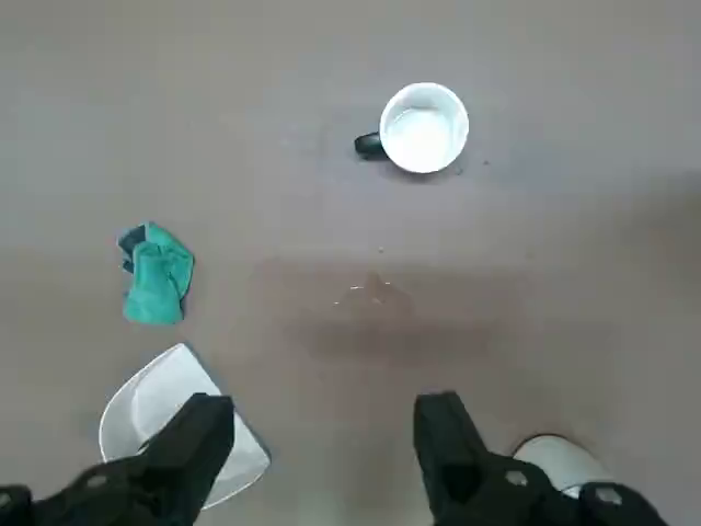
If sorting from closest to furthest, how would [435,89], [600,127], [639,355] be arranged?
[435,89]
[600,127]
[639,355]

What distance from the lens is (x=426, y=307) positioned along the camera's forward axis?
578 millimetres

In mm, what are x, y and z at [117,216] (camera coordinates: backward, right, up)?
(-581, -326, 71)

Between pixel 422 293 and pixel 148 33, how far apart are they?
0.488 m

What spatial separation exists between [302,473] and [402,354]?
0.797ft

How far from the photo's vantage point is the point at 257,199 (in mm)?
565

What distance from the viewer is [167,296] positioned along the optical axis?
55.9cm

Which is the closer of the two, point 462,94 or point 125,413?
point 462,94

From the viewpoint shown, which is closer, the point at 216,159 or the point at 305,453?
the point at 216,159

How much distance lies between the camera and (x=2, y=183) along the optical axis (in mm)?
583

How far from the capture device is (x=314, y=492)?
641 mm

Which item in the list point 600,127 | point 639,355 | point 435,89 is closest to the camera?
point 435,89

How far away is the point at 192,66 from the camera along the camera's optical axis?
1.769ft

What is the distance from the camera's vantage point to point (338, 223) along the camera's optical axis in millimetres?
564

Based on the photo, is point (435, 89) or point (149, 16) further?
point (149, 16)

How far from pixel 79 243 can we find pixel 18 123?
176 mm

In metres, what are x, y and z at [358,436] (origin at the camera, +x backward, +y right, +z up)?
(-0.619, 0.007, -0.248)

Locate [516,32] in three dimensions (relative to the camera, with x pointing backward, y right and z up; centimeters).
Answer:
(-51.0, 19.7, 28.6)

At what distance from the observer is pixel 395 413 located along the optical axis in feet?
1.997

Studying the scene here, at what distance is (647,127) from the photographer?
520mm

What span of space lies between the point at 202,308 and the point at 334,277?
0.194 m

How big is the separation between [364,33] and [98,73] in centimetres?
35.0

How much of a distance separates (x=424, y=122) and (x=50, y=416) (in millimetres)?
698
